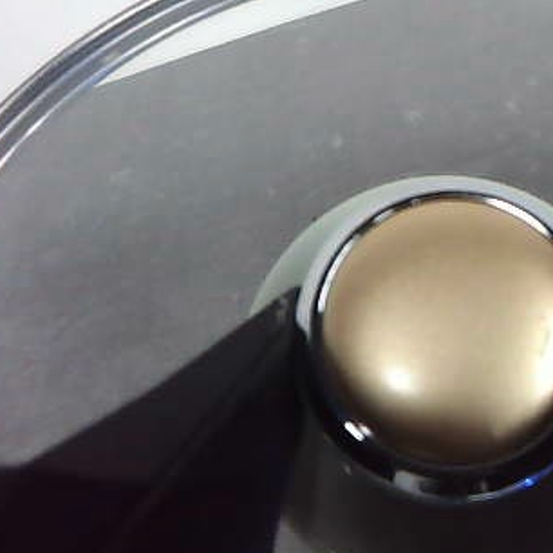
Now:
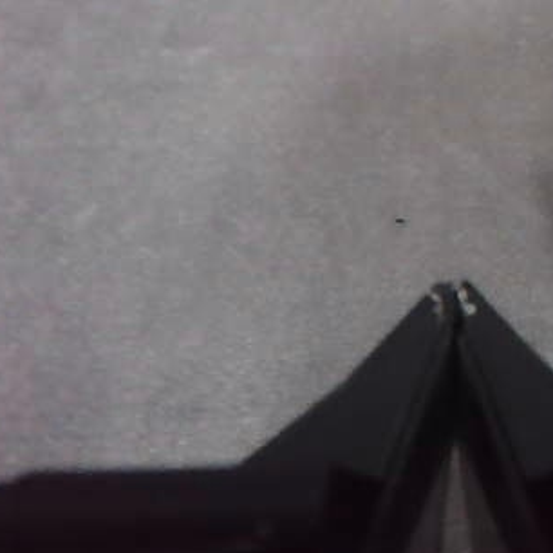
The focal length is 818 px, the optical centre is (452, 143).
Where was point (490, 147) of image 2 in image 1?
hidden
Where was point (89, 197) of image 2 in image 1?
out of view
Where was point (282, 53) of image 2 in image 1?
hidden
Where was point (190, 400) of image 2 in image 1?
out of view
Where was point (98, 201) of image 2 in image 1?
out of view
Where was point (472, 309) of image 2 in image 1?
on the gripper
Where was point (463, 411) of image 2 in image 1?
on the gripper
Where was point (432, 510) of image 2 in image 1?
on the gripper
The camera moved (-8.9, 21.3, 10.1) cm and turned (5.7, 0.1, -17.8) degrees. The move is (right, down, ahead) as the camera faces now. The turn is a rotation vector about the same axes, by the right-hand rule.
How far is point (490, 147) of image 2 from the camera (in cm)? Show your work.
Match in image 1: hidden, so can't triangulate
Estimated depth ≈ 34.5 cm
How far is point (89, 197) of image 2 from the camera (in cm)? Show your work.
Match in image 1: out of view, so can't triangulate
Estimated depth ≈ 31.3 cm
